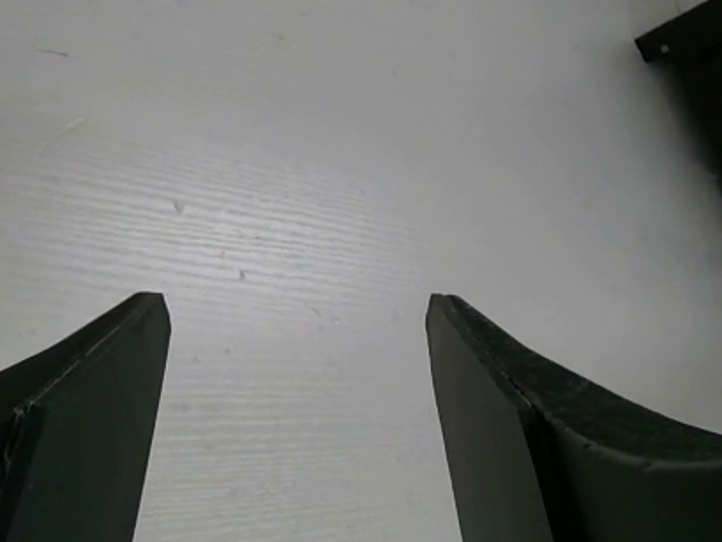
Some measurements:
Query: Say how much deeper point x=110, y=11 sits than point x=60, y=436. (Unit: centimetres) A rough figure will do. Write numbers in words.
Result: Twenty centimetres
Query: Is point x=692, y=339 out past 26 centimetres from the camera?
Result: Yes
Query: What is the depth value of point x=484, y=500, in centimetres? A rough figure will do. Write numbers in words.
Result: Ten centimetres
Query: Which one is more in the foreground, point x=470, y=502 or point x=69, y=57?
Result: Point x=470, y=502
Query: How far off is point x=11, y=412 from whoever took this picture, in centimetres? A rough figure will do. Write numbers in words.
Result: Eight centimetres
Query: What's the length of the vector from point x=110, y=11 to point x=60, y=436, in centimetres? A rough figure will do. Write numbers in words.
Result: Twenty-six centimetres
